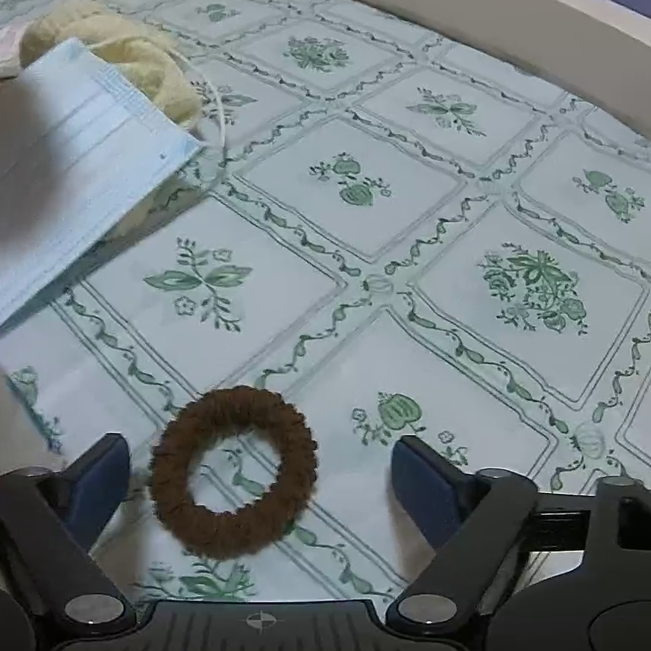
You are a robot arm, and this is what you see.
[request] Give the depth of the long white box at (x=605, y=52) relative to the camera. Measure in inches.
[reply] 10.6 inches
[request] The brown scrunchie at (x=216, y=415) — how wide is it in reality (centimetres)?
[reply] 4.7 centimetres
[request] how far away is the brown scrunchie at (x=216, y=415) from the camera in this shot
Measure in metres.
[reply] 0.173 metres
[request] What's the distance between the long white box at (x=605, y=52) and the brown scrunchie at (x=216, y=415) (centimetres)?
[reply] 30.6 centimetres
